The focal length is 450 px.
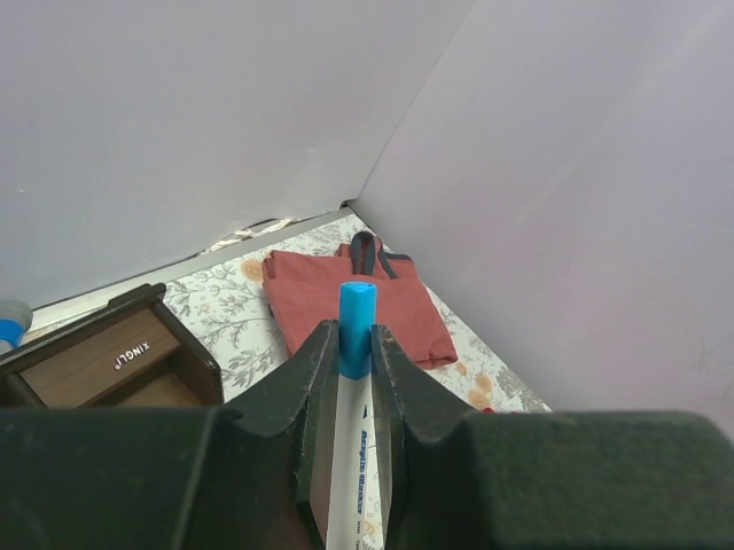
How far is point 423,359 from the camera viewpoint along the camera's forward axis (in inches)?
23.63

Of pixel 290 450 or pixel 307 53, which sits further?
pixel 307 53

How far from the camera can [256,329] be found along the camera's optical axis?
0.536 meters

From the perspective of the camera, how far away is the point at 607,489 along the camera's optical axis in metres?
0.030

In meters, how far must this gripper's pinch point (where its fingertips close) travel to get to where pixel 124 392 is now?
0.260

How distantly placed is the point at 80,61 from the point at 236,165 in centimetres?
22.7

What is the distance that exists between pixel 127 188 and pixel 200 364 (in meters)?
0.220

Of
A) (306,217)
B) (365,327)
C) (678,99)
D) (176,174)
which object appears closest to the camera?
(365,327)

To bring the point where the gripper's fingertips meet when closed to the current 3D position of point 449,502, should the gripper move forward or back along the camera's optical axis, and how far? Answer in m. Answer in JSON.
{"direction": "back", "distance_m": 0.108}

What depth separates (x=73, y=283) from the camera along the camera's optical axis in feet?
1.526

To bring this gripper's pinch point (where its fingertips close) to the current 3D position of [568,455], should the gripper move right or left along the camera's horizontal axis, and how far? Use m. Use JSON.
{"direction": "right", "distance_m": 0.016}

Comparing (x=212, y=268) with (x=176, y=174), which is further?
(x=212, y=268)

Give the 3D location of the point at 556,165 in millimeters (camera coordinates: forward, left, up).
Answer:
(614, -273, 156)

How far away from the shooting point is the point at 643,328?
0.611 meters

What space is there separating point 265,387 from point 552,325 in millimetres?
676

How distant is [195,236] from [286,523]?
558 millimetres

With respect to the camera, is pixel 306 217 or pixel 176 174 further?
pixel 306 217

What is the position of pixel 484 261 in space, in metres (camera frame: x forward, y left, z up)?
(0.720, -0.203, 0.028)

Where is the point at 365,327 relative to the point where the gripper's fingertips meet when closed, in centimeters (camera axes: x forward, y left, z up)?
(-0.4, -0.4, 0.3)

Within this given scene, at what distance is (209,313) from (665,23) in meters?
0.616

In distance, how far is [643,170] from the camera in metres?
0.557

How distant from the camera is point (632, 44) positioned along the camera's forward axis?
0.526 metres

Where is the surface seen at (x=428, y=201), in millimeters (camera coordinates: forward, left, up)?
(748, -117, 130)

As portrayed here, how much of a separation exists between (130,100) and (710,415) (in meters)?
0.778

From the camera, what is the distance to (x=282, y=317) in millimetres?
528

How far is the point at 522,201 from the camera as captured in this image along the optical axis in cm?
65.6

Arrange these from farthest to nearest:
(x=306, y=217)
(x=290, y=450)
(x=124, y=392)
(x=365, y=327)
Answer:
1. (x=306, y=217)
2. (x=124, y=392)
3. (x=365, y=327)
4. (x=290, y=450)
